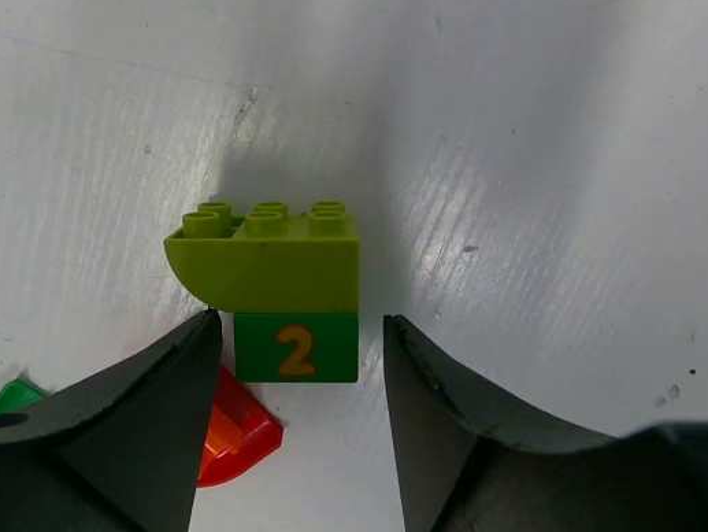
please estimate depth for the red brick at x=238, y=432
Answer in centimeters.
15.3 centimeters

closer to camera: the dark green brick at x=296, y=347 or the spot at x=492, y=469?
The spot at x=492, y=469

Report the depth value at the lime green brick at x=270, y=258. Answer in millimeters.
127 millimeters

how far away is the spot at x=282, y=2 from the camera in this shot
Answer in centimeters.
14.0 centimeters

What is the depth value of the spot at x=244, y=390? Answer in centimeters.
16.8 centimeters

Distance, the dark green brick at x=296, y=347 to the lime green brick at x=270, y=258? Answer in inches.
1.0 inches

